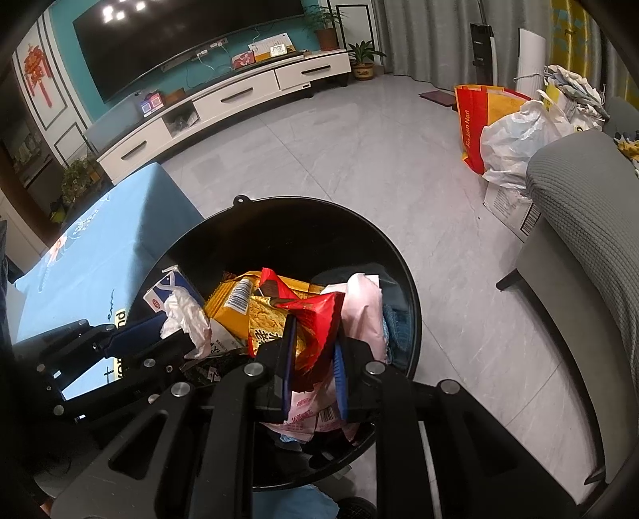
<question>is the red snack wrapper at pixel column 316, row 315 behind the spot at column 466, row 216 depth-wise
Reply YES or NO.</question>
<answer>NO</answer>
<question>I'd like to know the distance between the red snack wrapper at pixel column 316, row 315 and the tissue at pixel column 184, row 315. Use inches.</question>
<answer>roughly 3.6 in</answer>
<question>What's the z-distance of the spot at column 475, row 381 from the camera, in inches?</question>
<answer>roughly 16.3 in</answer>
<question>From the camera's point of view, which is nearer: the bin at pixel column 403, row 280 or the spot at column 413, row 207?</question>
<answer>the bin at pixel column 403, row 280</answer>
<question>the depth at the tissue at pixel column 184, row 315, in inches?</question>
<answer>roughly 5.3 in</answer>
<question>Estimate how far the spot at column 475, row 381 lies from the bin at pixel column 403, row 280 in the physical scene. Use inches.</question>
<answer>roughly 18.9 in</answer>
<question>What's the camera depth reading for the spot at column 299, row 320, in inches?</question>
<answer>roughly 4.4 in</answer>
